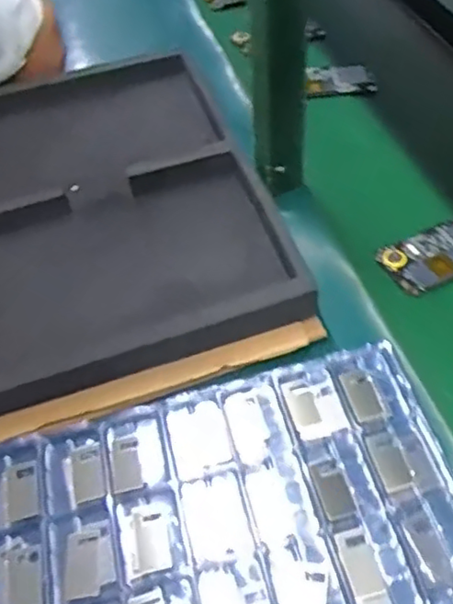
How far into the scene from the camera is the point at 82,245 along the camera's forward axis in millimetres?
641

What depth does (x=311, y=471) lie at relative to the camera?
0.466 metres

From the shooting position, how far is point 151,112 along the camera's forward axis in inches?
29.06

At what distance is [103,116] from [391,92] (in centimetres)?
35.2

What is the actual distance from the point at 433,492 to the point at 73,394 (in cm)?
28.9

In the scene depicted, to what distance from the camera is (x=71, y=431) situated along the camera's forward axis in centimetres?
51.1

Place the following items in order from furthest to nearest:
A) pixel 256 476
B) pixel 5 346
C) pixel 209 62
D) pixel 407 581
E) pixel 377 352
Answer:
1. pixel 209 62
2. pixel 5 346
3. pixel 377 352
4. pixel 256 476
5. pixel 407 581

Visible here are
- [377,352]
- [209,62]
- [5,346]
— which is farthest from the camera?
[209,62]

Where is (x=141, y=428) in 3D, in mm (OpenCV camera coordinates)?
(-66, 100, 510)

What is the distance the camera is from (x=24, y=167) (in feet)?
2.361

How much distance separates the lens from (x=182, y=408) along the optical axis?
1.692 ft

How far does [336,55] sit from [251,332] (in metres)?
0.481

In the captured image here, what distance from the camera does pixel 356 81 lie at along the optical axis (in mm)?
811

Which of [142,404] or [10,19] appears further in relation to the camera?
[10,19]

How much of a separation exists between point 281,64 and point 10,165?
13.42 inches

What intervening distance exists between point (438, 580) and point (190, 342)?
0.257m

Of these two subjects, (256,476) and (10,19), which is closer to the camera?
(256,476)

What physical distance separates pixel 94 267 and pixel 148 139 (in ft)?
0.585

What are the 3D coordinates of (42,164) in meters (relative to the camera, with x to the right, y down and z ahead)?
(-0.199, -0.150, 0.719)

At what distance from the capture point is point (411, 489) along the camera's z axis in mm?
449

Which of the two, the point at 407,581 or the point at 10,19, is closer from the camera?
the point at 407,581

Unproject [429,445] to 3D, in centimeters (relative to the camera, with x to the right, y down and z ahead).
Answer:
(15.0, 10.6, 46.3)

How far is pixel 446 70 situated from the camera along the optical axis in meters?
0.828
